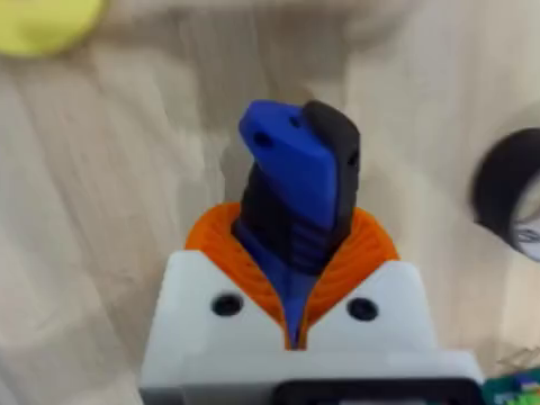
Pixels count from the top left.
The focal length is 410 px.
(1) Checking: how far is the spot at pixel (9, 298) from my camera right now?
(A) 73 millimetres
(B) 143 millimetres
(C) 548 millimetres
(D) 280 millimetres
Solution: (D)
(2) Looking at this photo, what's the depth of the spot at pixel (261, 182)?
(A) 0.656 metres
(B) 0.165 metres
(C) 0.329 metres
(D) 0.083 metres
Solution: (B)
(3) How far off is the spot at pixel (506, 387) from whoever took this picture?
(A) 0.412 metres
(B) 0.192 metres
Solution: (A)
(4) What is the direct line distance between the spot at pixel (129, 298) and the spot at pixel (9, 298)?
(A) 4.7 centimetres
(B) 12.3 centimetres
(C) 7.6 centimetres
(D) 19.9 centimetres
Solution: (C)
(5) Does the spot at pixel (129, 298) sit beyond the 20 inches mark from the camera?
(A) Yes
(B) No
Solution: (B)
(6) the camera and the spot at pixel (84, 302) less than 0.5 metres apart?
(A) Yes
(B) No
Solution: (A)
